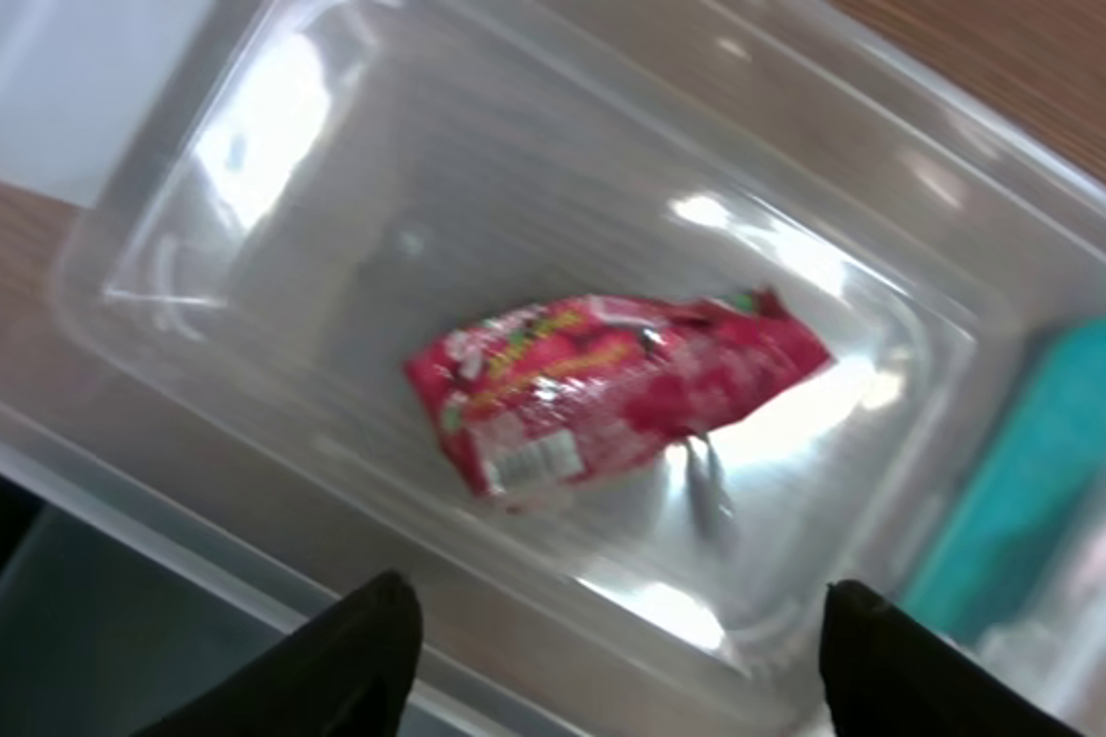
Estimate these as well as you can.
Can I get the width of the red snack wrapper? Give it in metres.
0.06 m
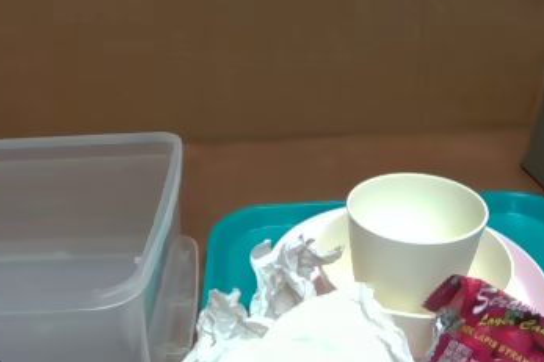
Can I get the width of the white cup? Give it in metres.
0.07 m
